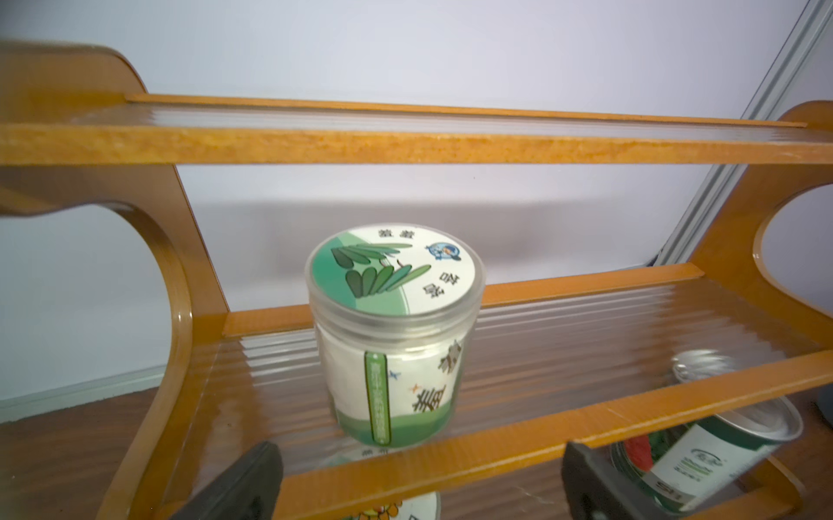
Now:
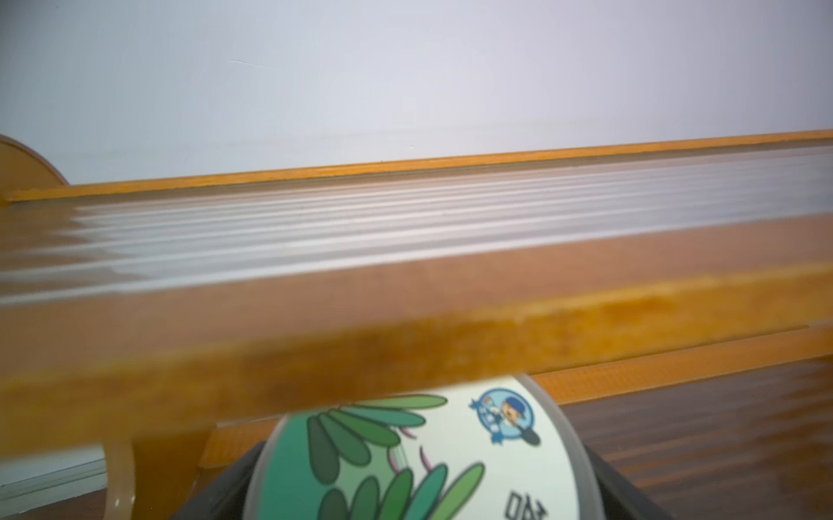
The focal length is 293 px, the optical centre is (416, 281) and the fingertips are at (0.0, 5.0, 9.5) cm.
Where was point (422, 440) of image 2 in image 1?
[398, 257]
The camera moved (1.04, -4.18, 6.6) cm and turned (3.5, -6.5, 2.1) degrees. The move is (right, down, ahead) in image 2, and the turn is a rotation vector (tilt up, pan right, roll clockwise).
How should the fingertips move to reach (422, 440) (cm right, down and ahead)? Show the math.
In image 1: (398, 257)
Lens distortion: small, but non-square pixels can throw off triangulation
Depth by eye ≈ 7.3 cm
Right of the camera ≈ 0.2 cm
Down from the camera ≈ 3.7 cm
From the fingertips = (right, down, depth) − fingertips = (0.2, 3.7, 7.3) − (0.0, 5.0, 9.5) = (0.2, -1.3, -2.2) cm
Would closing now pinch that exact spot? no
